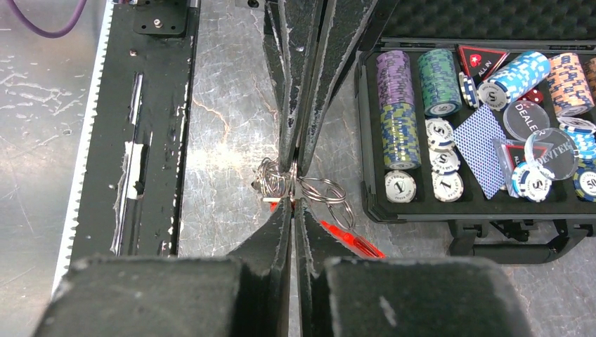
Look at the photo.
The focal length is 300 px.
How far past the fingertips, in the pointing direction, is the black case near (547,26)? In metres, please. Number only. 0.297
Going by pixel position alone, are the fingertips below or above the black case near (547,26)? below
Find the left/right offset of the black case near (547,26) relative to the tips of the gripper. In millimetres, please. right: 316
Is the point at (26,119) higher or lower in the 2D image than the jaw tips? higher
